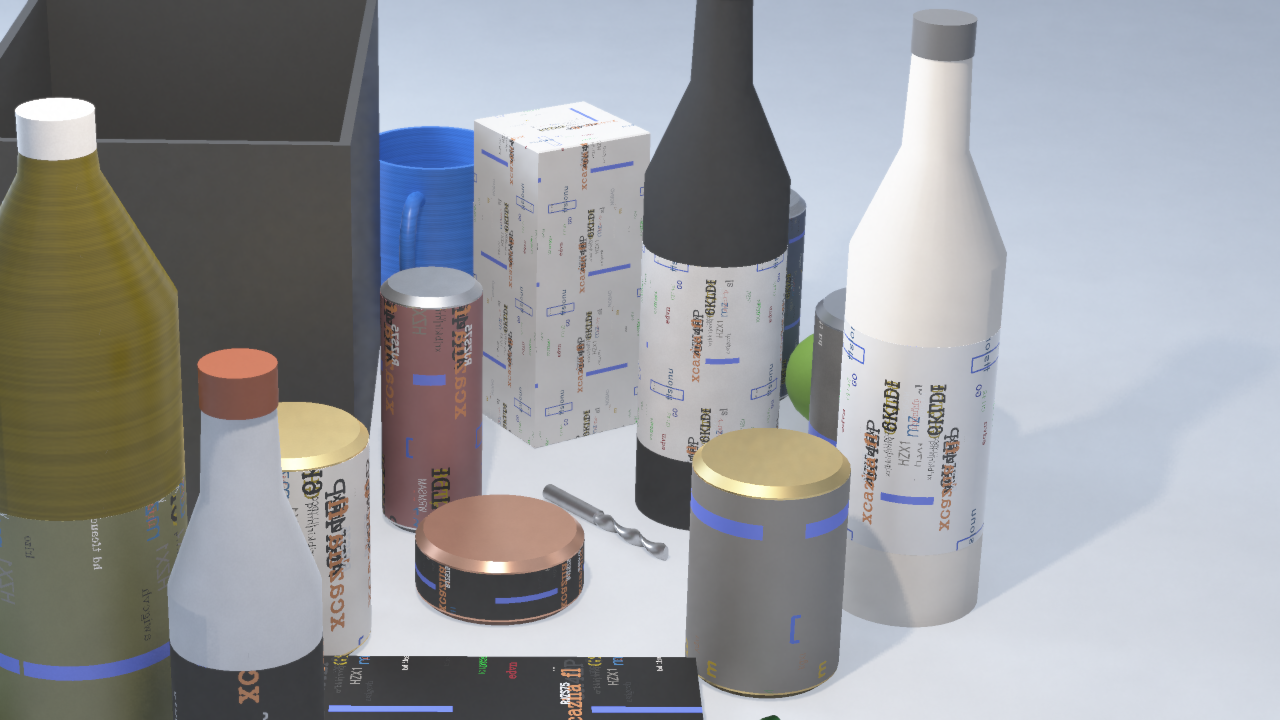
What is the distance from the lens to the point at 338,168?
4.222ft

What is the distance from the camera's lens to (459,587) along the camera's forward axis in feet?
4.217

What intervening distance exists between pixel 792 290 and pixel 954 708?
37.1cm

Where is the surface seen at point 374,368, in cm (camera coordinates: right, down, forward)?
(-15.7, 0.5, 155.3)

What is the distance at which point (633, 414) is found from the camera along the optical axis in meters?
1.522

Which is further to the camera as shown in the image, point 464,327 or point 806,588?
point 464,327

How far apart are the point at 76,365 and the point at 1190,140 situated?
125.2cm

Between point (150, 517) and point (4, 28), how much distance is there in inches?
51.86

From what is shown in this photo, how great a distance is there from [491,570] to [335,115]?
0.409 m

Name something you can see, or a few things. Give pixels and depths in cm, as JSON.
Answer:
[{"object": "bottle", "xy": [922, 353], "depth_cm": 124.8}]

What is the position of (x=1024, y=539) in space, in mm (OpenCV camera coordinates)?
(205, 96, 1399)

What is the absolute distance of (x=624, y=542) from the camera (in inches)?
54.43

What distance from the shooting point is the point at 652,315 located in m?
1.368

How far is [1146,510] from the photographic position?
1437 mm

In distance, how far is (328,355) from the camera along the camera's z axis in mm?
1324

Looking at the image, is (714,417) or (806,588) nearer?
(806,588)

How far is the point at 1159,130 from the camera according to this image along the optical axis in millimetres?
2091

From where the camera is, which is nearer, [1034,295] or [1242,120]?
[1034,295]
